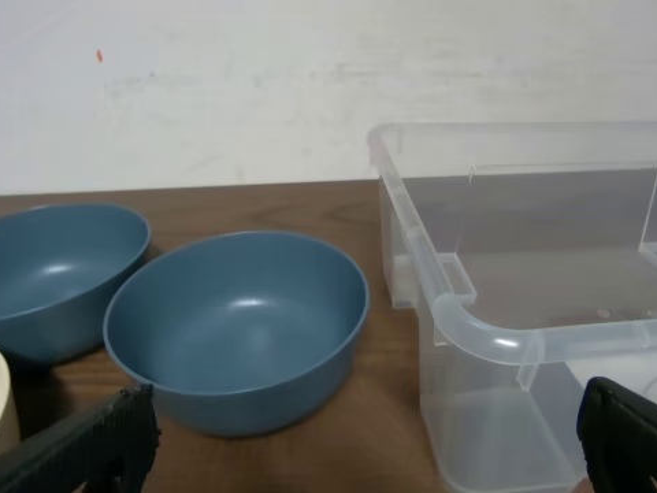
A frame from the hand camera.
Q1. Who is nearer to the camera, the blue bowl seen at 233,326 or the container seen at 589,245?
A1. blue bowl

Q2. Grasp planning: width of the blue bowl seen at 233,326? Report lengths in millimetres. Leave out the unit.
A2. 154

Q3. What's the 3D distance the container seen at 589,245 to the blue bowl seen at 233,326? Report lengths in millimetres. Leave out the unit.
A3. 349

